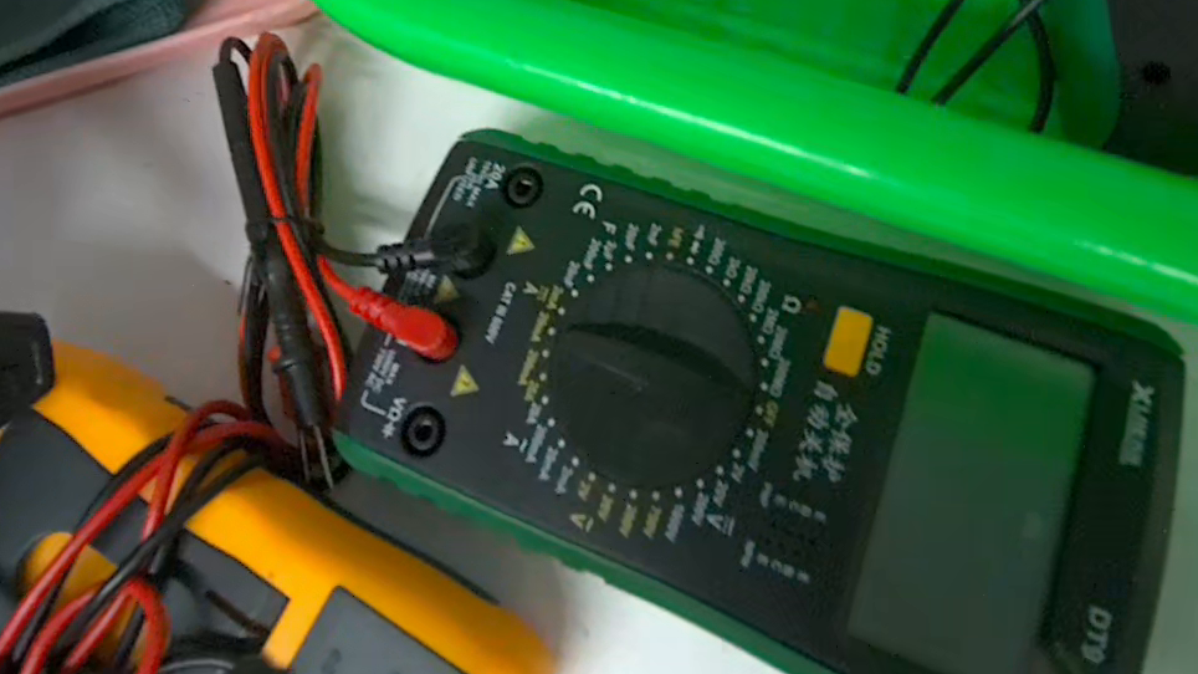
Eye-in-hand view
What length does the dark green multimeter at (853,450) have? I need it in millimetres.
162
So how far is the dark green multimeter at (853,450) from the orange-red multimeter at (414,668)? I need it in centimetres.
9.2
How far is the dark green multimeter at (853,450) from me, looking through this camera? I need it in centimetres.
16.7
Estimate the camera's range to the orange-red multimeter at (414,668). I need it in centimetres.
15.6
